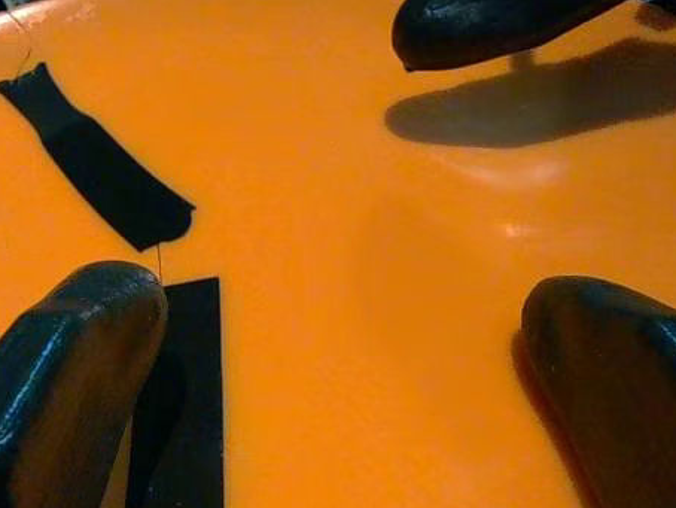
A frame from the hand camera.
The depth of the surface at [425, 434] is 99 mm.
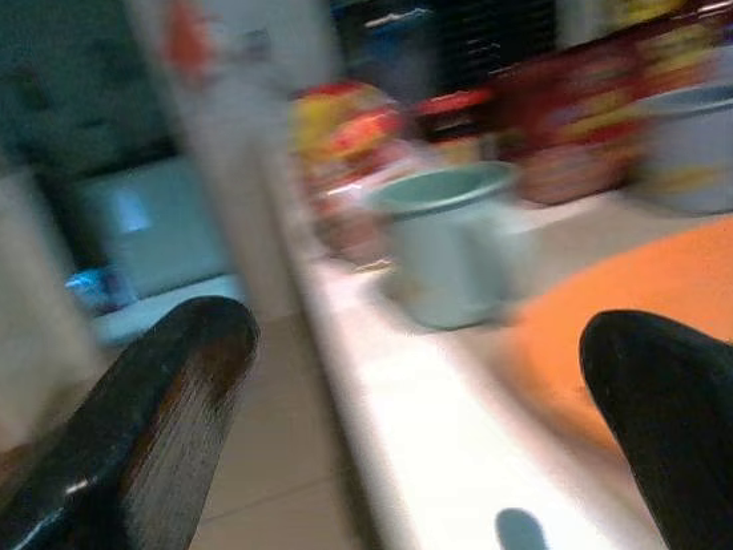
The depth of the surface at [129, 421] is 62 mm.
